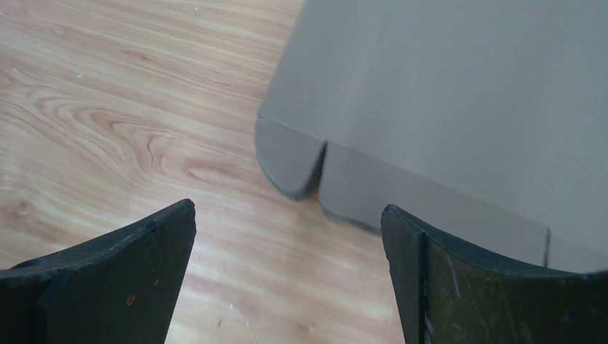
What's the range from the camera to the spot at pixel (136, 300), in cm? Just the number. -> 10
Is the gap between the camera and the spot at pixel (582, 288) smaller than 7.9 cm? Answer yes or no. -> yes
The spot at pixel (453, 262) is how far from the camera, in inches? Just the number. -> 3
